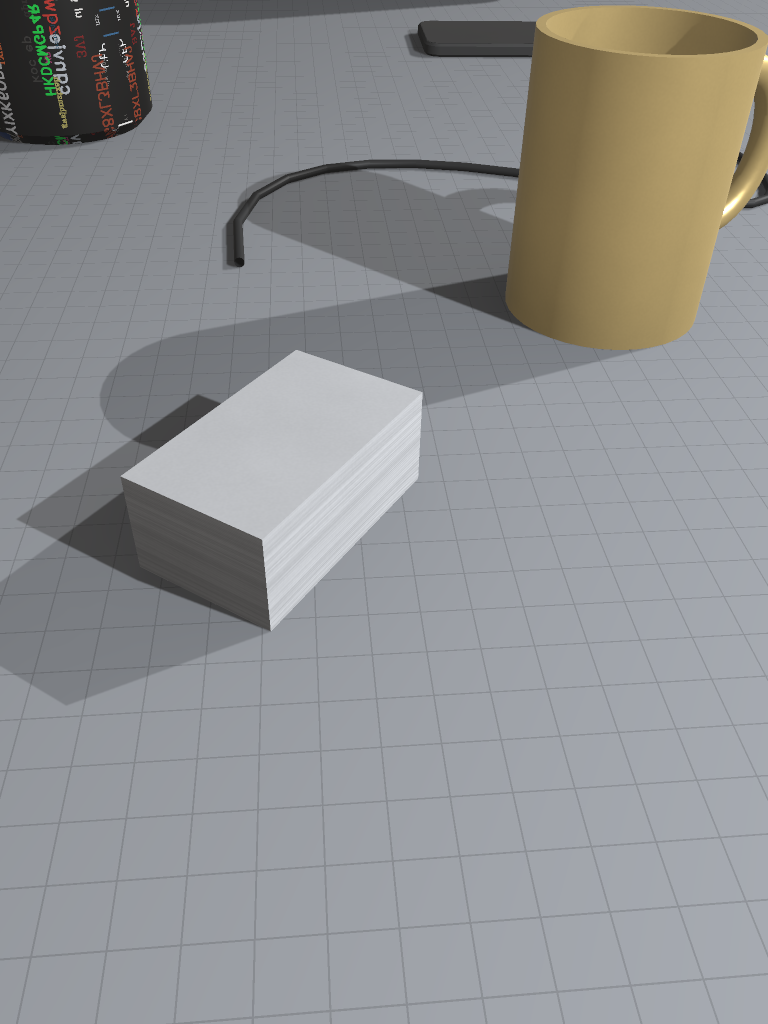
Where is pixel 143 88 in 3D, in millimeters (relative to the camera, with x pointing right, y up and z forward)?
(-124, 218, 460)

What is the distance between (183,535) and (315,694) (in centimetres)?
4.6

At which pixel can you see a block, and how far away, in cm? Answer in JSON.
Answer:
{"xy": [274, 485], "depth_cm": 19.6}

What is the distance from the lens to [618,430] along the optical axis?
0.263 metres

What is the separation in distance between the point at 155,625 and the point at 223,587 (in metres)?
0.018

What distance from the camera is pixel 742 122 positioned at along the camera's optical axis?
266 millimetres

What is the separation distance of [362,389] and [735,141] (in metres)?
0.142

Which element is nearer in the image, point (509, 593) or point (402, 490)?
point (509, 593)

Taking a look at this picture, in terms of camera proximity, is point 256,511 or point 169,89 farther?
point 169,89

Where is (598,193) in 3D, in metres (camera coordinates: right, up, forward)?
(0.064, 0.096, 0.269)

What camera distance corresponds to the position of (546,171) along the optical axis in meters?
0.277

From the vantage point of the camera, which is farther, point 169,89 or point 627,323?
point 169,89

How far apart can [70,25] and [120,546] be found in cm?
31.2

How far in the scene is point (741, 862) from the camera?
0.524 ft

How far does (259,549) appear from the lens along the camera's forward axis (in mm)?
185

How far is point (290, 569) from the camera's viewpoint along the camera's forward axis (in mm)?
198

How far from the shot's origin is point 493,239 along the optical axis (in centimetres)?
36.8

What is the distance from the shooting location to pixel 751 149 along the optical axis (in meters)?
0.320
